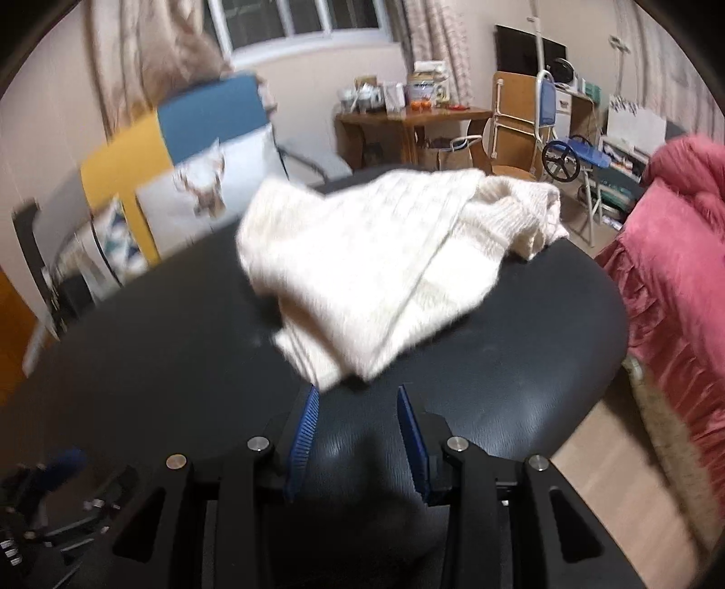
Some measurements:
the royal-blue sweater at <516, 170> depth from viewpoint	Not found
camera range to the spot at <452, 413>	19 cm
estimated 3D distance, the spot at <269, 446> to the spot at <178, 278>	42 cm
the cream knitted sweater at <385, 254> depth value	22 cm
